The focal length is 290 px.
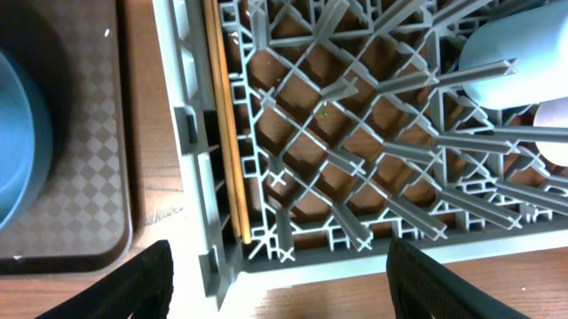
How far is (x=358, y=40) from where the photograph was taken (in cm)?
26.0

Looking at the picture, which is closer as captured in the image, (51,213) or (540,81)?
(540,81)

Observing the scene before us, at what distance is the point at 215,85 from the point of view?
241mm

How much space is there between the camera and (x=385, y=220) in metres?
0.273

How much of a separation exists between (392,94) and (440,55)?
0.056 m

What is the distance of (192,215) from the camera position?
18.0cm

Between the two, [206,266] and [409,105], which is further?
[409,105]

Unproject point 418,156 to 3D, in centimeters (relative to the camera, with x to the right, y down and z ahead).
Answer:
(10.4, -0.1, 21.8)

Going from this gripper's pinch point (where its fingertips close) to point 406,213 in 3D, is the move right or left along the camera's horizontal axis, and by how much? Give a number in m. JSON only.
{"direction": "right", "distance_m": 0.105}

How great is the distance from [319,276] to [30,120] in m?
0.275

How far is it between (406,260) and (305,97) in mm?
207

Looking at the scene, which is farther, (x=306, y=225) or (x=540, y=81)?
(x=306, y=225)

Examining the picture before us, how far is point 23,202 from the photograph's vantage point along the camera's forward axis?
0.238 metres

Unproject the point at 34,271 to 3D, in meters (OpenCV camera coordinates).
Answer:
(-0.239, 0.110, 0.277)

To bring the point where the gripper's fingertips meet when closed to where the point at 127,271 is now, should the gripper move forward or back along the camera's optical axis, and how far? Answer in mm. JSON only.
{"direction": "back", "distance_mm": 24}

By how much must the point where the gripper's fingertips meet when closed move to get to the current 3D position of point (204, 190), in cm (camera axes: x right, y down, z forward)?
(-5.0, -1.3, 9.4)

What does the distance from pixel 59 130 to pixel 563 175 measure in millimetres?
476

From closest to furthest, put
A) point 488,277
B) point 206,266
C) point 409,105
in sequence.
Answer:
1. point 206,266
2. point 409,105
3. point 488,277

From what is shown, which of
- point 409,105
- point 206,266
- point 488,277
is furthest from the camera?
point 488,277

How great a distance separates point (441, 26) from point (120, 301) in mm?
296

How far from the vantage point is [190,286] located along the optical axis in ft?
0.946

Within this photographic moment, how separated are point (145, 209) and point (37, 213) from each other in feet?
0.332

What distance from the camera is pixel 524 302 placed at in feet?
1.006

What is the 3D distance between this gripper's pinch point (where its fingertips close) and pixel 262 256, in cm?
19.4

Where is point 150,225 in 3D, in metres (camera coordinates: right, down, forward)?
(-0.127, 0.065, 0.278)

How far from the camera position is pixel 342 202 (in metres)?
0.270

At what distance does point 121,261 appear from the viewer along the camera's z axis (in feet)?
0.900
